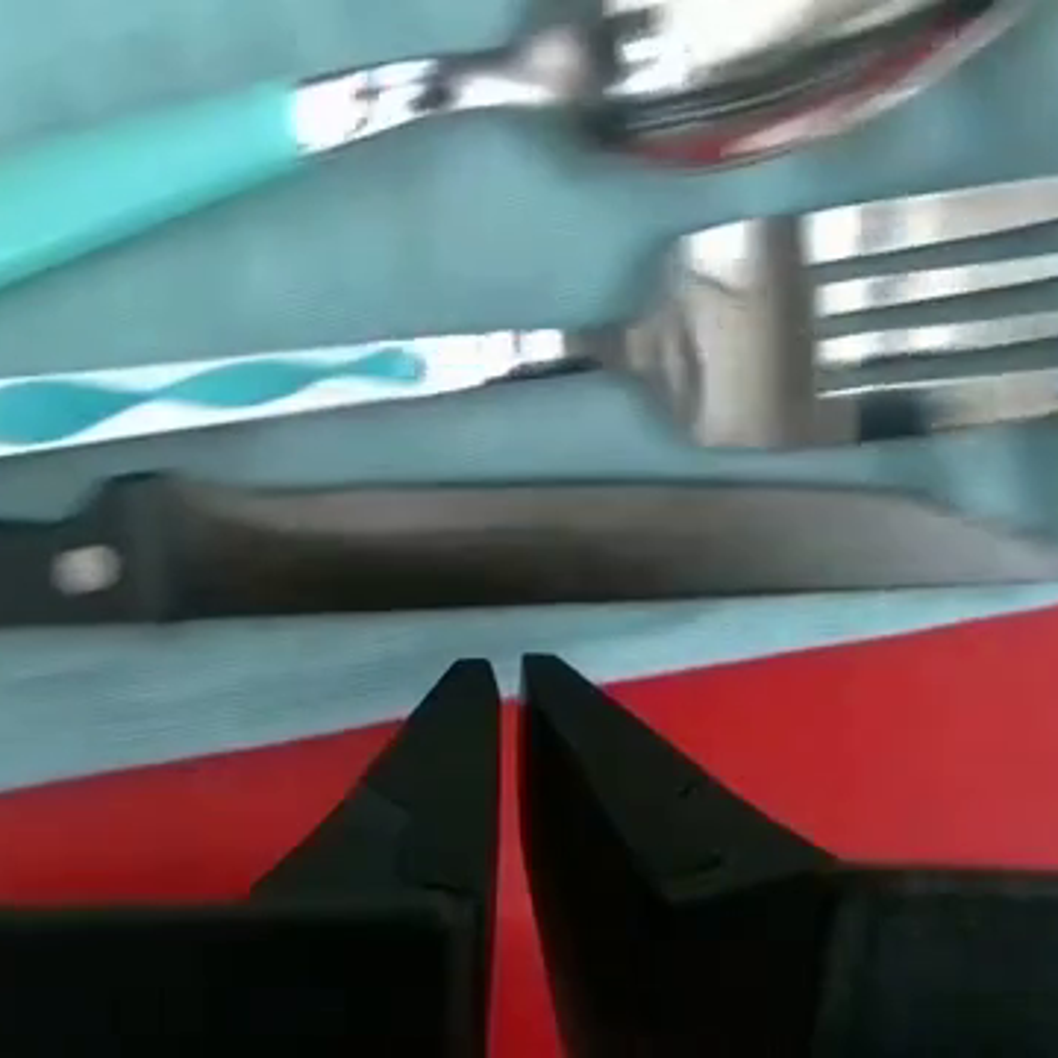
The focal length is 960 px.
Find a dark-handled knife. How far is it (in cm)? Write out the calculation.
Location: (177, 548)
Opposite edges: (278, 492), (283, 615)
Size in the image = √((283 - 278)² + (615 - 492)²) = 123 px
Real size ≈ 1.7 cm
Distance = focal length × real size / size in the image = 960 × 1.7 / 123 = 13.3 cm
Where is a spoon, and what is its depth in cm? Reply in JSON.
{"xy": [700, 83], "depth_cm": 11.7}
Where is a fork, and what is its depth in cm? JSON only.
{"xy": [753, 351], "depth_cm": 11.9}
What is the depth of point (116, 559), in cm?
13.0
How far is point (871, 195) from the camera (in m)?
0.118
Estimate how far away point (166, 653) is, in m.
0.135
